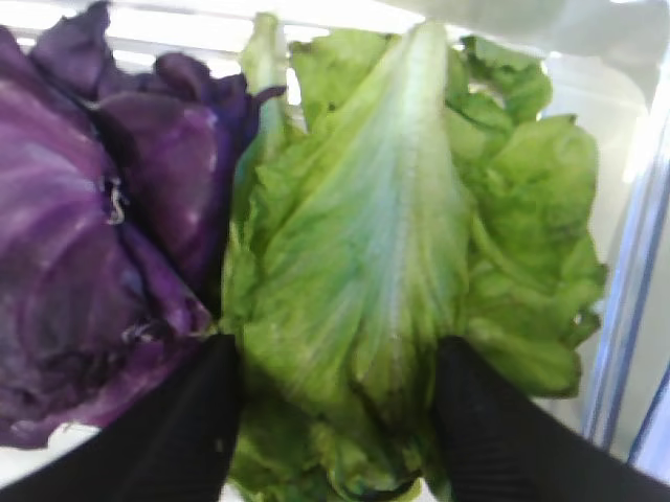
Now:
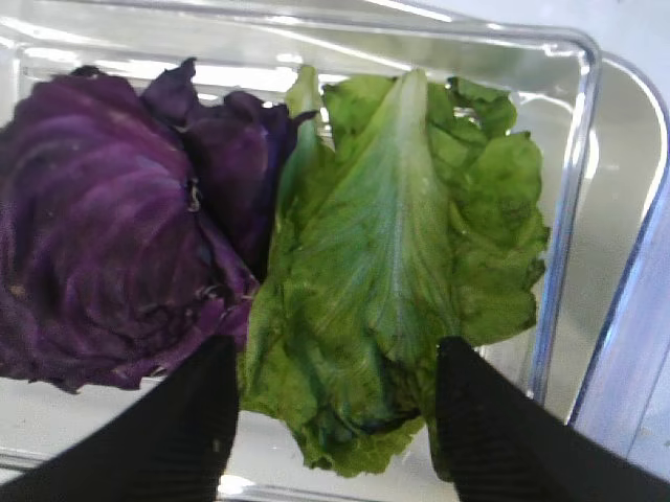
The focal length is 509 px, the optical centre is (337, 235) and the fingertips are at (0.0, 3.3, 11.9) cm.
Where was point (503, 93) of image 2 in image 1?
[535, 59]
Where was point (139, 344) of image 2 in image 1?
[43, 399]
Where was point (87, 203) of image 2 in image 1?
out of view
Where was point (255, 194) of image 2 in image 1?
[202, 200]
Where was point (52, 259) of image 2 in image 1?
out of view
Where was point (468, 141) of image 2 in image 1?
[487, 125]
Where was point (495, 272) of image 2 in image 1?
[523, 308]
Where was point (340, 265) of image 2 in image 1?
[319, 299]
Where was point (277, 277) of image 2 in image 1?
[235, 318]
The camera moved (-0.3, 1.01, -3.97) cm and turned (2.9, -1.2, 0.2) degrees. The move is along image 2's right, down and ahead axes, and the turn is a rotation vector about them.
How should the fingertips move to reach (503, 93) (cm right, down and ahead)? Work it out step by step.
Match in image 1: (535, 59)
Lens distortion: small
Corrected for the turn = (535, 59) rotated by (-2.9, 1.2, -0.2) degrees = (544, 85)
Disparity in x = 544 - 503 = 41 px
Pixels from centre = 544 - 337 = 207 px
Depth = (focal length · move right - pixels from centre · move ahead) / disparity = (509 · (-0.3) - 207 · (-3.97)) / 41 = (-152.7 - (-821.79)) / 41 = 669.09 / 41 = 16.3 cm
Right of the camera = (x - centre x) · depth / focal length = (503 - 337) · 16.3 / 509 = 5.3 cm
Down from the camera = (y - centre y) · depth / focal length = (93 - 235) · 16.3 / 509 = -4.5 cm
Offset = (right, down, depth) - fingertips = (5.3, -4.5, 16.3) - (0.0, 3.3, 11.9) = (5.3, -7.8, 4.4) cm
Would closing now pinch that exact spot? no
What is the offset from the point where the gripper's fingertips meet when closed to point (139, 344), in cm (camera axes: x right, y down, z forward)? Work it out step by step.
Match in image 1: (43, 399)
Lens distortion: small
Corrected for the turn = (43, 399) rotated by (-2.9, 1.2, -0.2) degrees = (53, 427)
Disparity in x = 53 - 139 = -86 px
Pixels from centre = 53 - 337 = -284 px
Depth = (focal length · move right - pixels from centre · move ahead) / disparity = (509 · (-0.3) - (-284) · (-3.97)) / (-86) = (-152.7 - 1127.48) / (-86) = -1280.18 / (-86) = 14.9 cm
Right of the camera = (x - centre x) · depth / focal length = (139 - 337) · 14.9 / 509 = -5.8 cm
Down from the camera = (y - centre y) · depth / focal length = (344 - 235) · 14.9 / 509 = 3.2 cm
Offset = (right, down, depth) - fingertips = (-5.8, 3.2, 14.9) - (0.0, 3.3, 11.9) = (-5.8, -0.1, 3.0) cm
Would closing now pinch that exact spot? no
